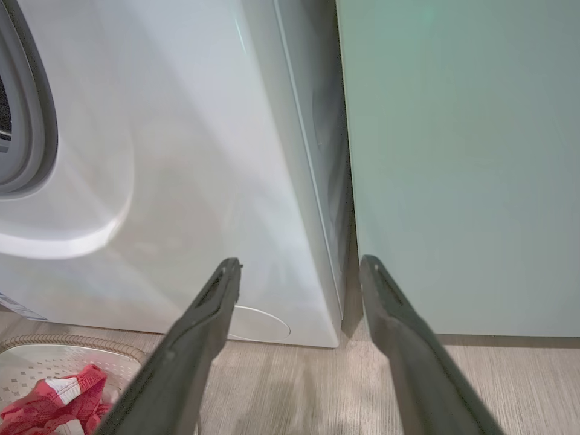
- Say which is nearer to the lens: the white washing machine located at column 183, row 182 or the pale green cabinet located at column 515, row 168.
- the pale green cabinet
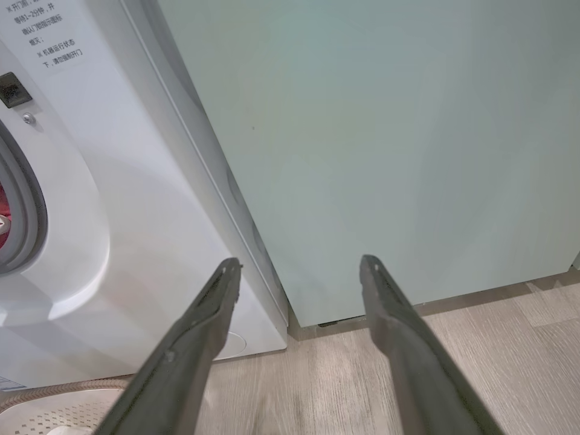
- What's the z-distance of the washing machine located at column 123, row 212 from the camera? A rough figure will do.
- 28 centimeters
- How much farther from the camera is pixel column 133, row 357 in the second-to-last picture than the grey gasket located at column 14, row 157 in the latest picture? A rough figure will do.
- 6 centimeters
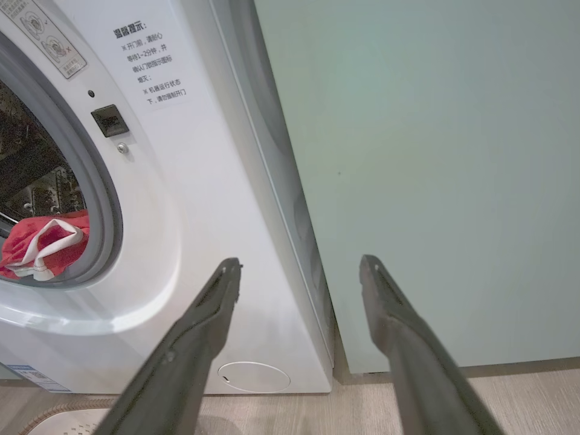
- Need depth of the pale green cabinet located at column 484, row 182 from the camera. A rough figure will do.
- 22 centimeters
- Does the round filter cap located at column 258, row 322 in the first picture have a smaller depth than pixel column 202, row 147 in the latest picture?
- nope
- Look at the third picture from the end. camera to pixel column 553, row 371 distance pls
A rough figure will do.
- 34 centimeters
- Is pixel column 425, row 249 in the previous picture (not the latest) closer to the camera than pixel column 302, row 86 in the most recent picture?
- nope
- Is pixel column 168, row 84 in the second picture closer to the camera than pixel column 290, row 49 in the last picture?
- nope
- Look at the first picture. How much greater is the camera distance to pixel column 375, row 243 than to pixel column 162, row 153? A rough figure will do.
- 4 centimeters
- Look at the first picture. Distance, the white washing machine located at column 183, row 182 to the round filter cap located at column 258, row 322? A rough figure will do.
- 23 centimeters
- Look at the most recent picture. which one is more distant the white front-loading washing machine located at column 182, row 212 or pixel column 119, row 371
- pixel column 119, row 371
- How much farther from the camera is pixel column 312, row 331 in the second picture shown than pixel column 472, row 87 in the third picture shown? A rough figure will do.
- 36 centimeters
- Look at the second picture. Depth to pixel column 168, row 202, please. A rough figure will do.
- 27 centimeters
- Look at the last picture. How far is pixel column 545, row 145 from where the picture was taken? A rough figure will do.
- 20 centimeters
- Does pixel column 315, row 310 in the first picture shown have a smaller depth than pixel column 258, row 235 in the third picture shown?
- nope
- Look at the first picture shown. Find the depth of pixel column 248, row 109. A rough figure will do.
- 15 centimeters
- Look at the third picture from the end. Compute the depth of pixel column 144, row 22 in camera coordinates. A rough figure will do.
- 13 centimeters
